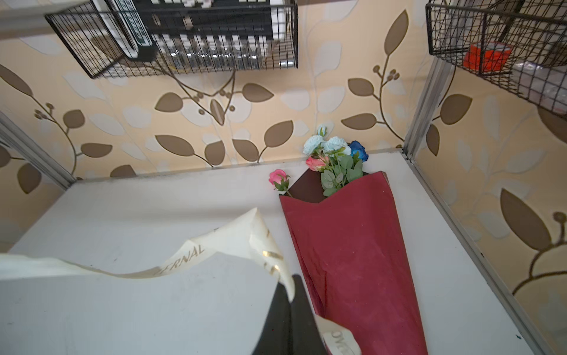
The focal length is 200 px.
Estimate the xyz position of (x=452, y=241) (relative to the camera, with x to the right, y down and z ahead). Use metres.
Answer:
(0.351, 0.138, 0.426)

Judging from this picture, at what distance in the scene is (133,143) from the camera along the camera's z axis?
2.054ft

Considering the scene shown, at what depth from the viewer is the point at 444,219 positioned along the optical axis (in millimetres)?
470

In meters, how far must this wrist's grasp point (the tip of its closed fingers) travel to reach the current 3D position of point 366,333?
0.32

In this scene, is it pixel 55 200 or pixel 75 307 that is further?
pixel 55 200

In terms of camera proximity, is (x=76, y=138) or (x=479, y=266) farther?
(x=76, y=138)

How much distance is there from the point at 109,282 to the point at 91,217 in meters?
0.24

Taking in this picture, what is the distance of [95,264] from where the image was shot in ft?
1.51

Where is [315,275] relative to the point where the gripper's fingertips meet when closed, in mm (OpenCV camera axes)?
(51, 135, 289)

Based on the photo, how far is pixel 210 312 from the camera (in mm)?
373

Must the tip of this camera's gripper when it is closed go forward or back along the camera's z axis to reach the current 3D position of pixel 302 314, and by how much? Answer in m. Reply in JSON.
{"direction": "back", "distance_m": 0.026}

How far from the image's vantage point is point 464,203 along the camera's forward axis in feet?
1.45

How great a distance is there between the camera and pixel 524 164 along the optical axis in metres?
0.33

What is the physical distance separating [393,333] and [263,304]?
223 millimetres

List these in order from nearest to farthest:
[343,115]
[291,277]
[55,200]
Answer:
[291,277] → [343,115] → [55,200]

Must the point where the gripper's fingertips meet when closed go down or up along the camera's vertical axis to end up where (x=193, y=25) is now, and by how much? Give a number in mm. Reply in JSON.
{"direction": "up", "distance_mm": 266}

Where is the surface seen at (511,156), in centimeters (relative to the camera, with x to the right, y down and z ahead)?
(38.2, -2.8, 34.1)

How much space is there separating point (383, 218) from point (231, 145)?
0.48m

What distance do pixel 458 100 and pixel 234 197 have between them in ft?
1.93

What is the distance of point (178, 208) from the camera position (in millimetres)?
552

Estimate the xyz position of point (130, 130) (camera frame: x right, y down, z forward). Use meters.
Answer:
(-0.482, -0.120, 0.597)

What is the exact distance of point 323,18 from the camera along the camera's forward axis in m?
0.44

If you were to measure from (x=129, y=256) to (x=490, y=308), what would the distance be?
73.8 centimetres

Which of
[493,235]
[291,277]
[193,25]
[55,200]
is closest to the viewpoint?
[291,277]

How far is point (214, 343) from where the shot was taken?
0.34 metres

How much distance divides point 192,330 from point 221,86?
50.9 cm

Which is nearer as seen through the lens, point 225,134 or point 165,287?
point 165,287
